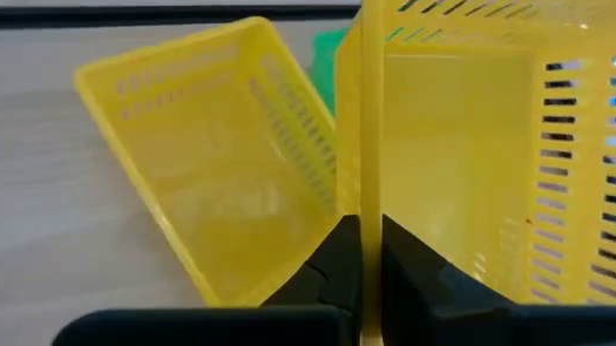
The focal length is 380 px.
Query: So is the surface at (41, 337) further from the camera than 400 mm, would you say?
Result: No
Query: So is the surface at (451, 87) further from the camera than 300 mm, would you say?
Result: No
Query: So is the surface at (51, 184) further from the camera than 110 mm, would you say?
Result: Yes
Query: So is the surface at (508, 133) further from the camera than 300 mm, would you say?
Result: No
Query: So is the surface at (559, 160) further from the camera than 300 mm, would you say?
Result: No
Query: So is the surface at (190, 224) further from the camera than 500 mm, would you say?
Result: No
